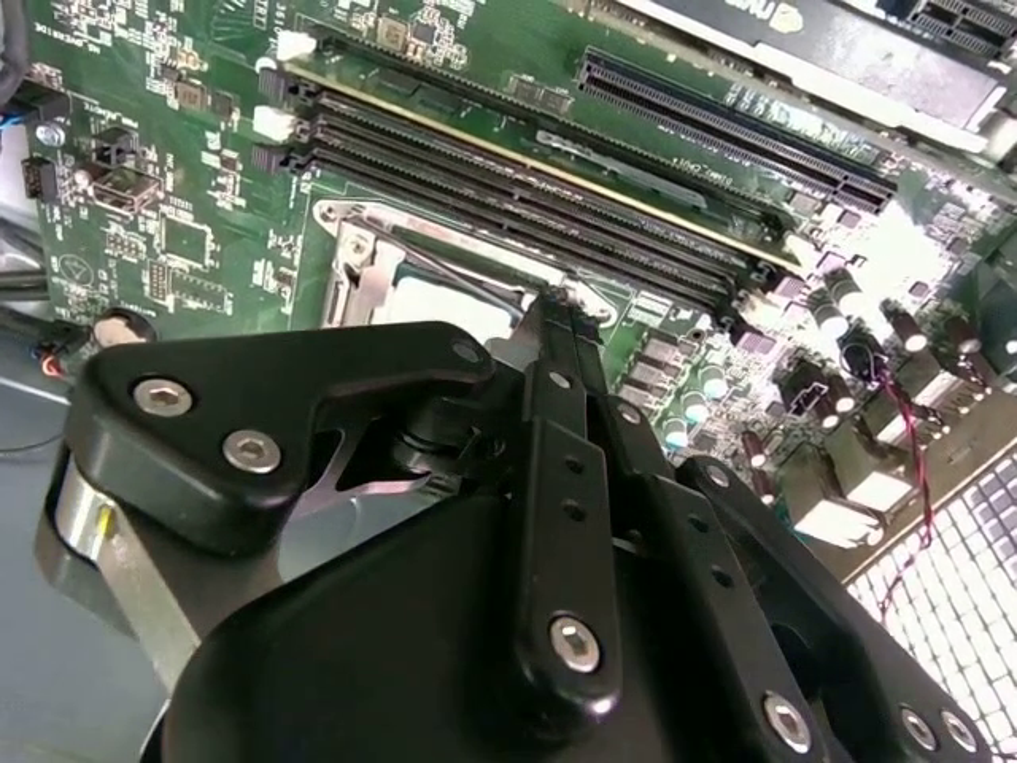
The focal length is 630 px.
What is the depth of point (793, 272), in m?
0.175
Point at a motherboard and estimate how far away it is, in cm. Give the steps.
Position in the image: (366, 205)
Endpoints: (45, 250), (1001, 250)
Size in the image = 1001 − 45 = 956 px
Physical size ≈ 31.0 cm
Distance = focal length × physical size / size in the image = 630 × 31.0 / 956 = 20.4 cm
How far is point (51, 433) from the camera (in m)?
0.244
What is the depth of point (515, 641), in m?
0.061
